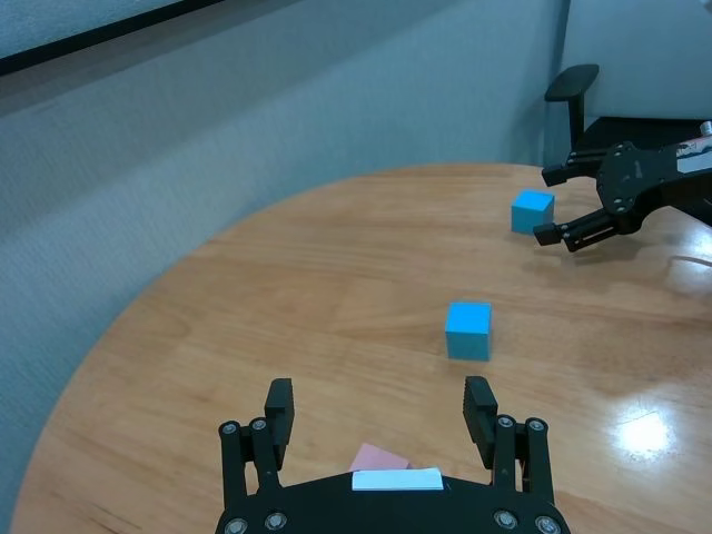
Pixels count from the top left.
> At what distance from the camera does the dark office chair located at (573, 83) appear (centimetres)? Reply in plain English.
The dark office chair located at (573, 83) sits 109.0 centimetres from the camera.
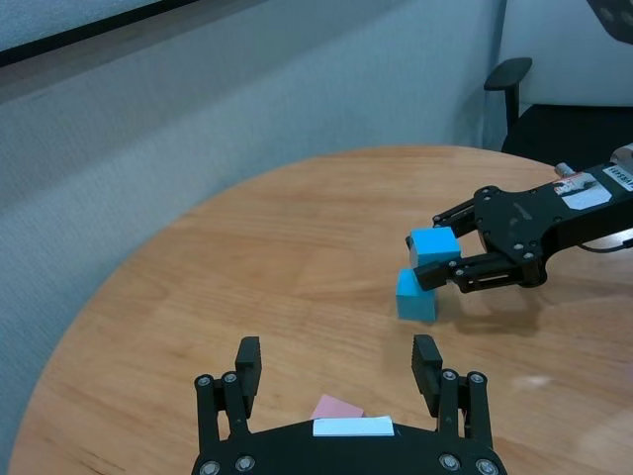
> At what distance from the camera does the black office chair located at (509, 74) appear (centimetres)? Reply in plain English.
The black office chair located at (509, 74) sits 109.2 centimetres from the camera.
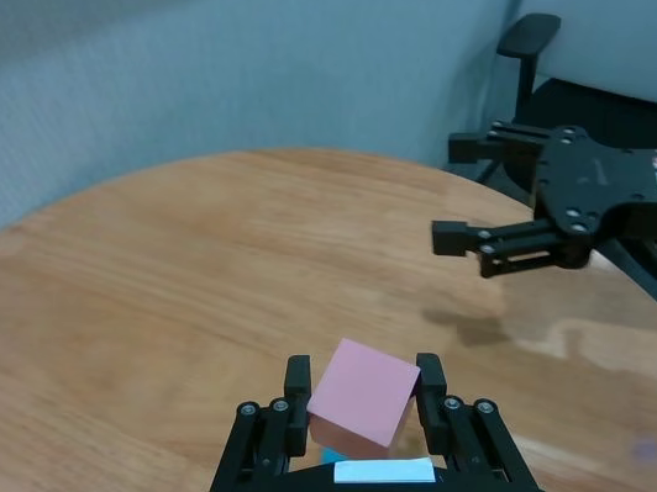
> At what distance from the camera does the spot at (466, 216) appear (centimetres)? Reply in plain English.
The spot at (466, 216) sits 39.9 centimetres from the camera.
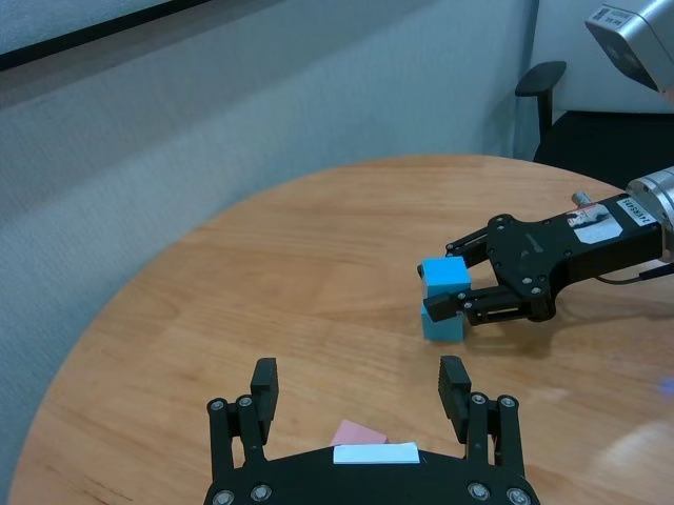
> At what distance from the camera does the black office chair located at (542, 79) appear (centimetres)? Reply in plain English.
The black office chair located at (542, 79) sits 109.2 centimetres from the camera.
